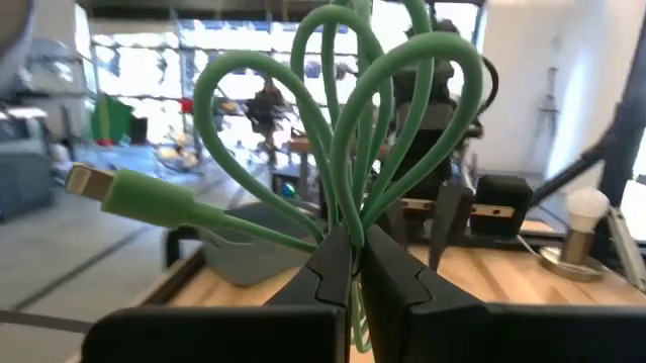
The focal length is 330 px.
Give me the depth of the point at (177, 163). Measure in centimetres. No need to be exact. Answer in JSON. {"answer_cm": 394}
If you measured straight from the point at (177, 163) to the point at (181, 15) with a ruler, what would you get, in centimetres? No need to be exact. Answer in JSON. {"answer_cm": 201}
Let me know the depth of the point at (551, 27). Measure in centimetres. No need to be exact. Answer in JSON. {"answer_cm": 410}
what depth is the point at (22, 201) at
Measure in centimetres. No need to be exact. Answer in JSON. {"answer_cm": 269}
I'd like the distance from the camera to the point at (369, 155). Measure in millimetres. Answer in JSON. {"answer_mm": 99}
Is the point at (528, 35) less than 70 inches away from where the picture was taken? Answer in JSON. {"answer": false}
